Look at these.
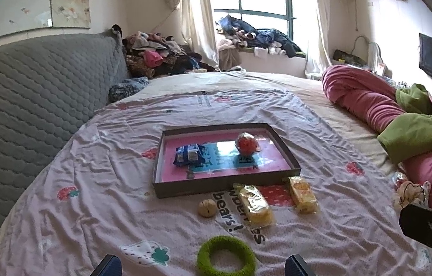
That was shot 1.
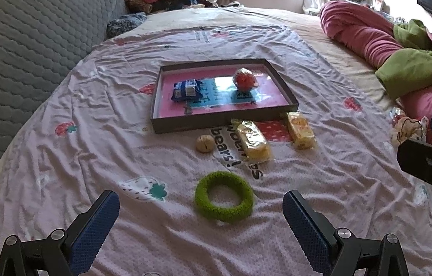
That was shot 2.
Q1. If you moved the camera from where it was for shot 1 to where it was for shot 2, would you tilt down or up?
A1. down

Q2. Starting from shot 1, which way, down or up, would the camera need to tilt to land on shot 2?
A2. down

